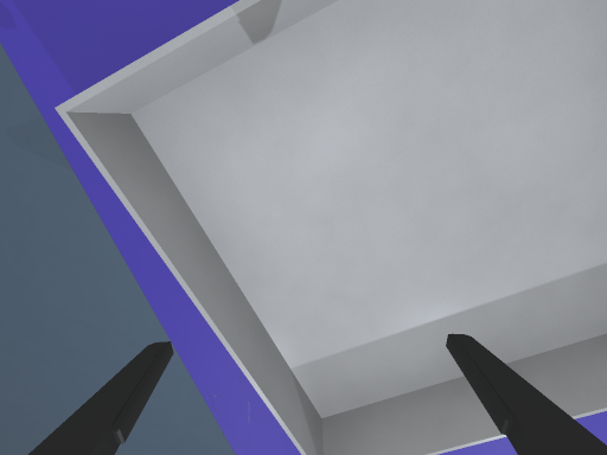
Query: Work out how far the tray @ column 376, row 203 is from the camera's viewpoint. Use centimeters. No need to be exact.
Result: 14 centimeters
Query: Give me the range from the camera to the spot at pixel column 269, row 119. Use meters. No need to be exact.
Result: 0.13 meters
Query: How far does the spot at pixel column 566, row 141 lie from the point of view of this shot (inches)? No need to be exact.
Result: 5 inches
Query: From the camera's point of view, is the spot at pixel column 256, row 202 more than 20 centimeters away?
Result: nope
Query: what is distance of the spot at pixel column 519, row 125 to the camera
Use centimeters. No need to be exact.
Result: 13 centimeters
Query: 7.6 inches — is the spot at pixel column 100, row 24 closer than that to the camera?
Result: yep
